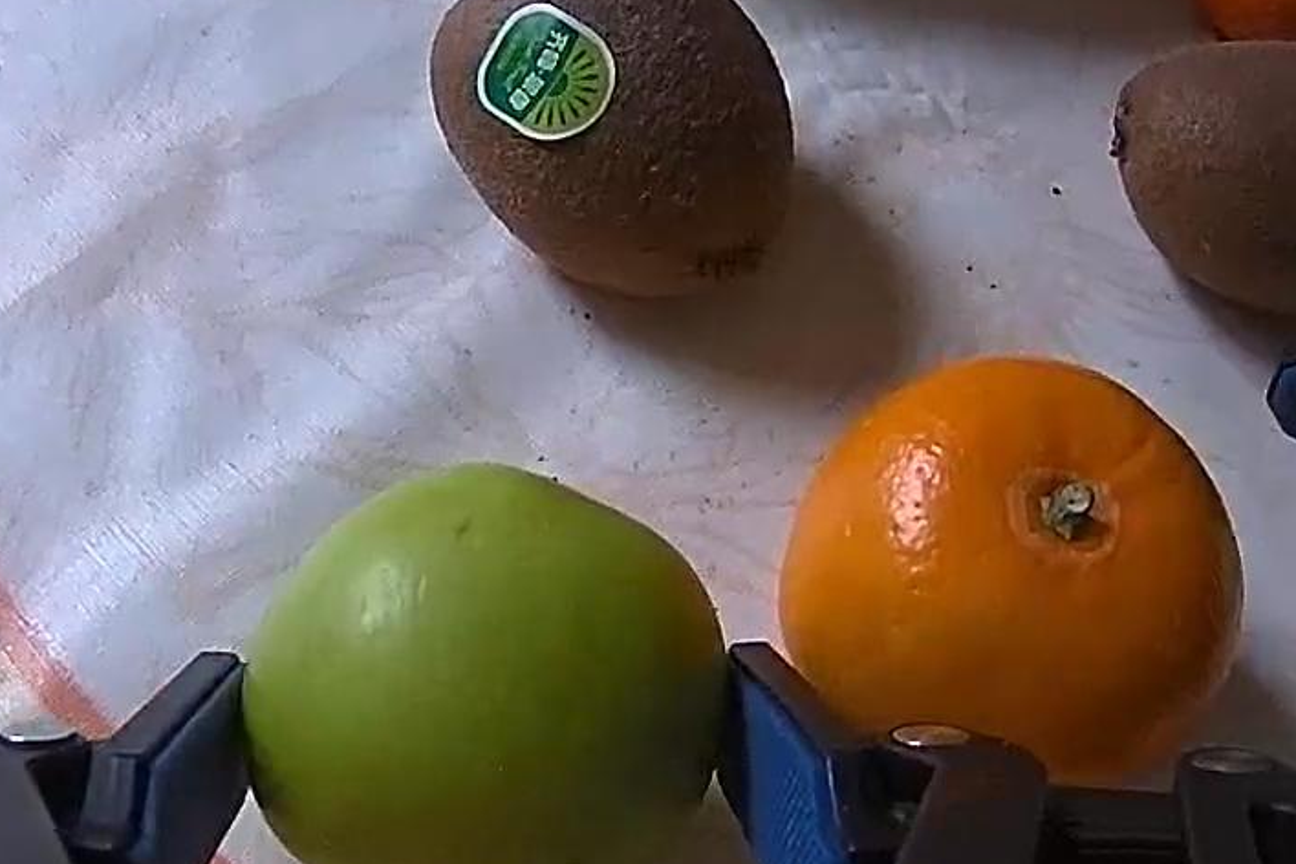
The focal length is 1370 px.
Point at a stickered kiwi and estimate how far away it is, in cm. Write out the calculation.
Pixel: (610, 130)
Opposite edges: (505, 226), (743, 8)
Apparent size = √((743 - 505)² + (226 - 8)²) = 323 px
Physical size ≈ 4.8 cm
Distance from the camera = focal length × physical size / apparent size = 1370 × 4.8 / 323 = 20.4 cm
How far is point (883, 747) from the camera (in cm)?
10.7
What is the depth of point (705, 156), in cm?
18.8
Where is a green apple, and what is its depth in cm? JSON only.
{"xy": [482, 698], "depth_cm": 12.3}
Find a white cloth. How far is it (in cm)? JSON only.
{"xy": [178, 202], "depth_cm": 22.6}
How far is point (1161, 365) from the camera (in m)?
0.201
